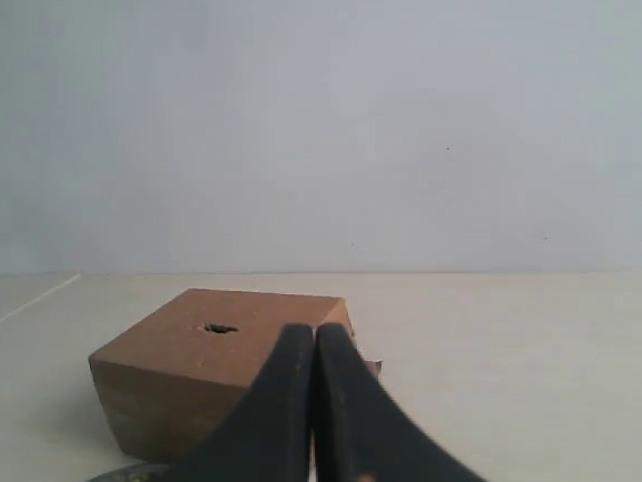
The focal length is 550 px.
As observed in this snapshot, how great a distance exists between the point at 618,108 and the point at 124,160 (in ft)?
2.382

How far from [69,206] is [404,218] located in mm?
651

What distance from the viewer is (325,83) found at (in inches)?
27.57

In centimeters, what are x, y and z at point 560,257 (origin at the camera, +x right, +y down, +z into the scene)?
(28.7, 1.9, 66.6)

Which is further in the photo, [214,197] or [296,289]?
[214,197]

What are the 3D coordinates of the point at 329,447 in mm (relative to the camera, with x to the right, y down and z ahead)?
(1, 30, 83)

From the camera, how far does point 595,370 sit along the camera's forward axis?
500 millimetres

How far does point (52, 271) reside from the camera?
1123 millimetres

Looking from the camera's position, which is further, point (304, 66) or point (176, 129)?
point (176, 129)

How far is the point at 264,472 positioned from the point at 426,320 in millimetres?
588

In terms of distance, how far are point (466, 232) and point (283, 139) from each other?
28.0 cm

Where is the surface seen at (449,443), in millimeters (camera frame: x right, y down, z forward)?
(103, 162, 454)

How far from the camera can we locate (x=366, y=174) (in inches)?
28.75

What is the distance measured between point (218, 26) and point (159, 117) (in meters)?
0.189

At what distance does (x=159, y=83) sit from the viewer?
81.6 cm

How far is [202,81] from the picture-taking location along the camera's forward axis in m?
0.782

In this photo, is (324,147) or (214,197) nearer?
(324,147)

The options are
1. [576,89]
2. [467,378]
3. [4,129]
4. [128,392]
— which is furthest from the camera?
[4,129]

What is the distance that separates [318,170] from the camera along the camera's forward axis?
0.760m

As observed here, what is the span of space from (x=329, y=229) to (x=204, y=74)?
28.7 centimetres

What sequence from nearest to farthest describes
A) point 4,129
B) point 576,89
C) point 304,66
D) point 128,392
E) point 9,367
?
point 128,392
point 576,89
point 304,66
point 9,367
point 4,129

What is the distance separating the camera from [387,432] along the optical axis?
0.078 m

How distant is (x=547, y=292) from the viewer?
2.098 ft
